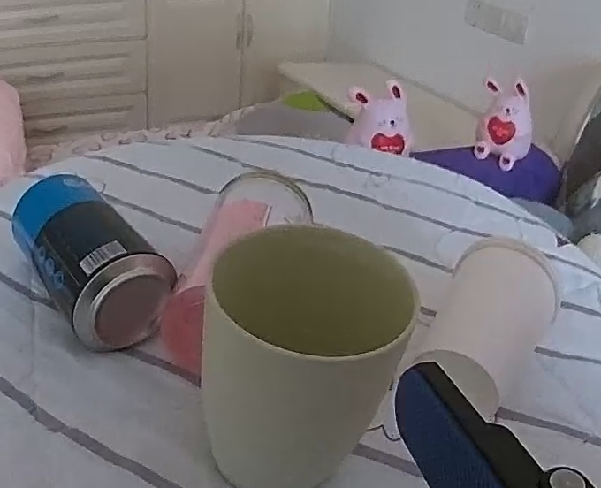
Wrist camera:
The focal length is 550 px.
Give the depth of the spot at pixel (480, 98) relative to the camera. Around 153.0 cm.
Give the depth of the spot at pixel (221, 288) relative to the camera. Around 19.7 cm.
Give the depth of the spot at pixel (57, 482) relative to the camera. Around 20.6 cm.
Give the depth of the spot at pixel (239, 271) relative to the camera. Around 20.9 cm.
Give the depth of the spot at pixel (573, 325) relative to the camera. Around 35.4 cm.
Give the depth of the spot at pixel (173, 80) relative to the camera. Around 203.0 cm.
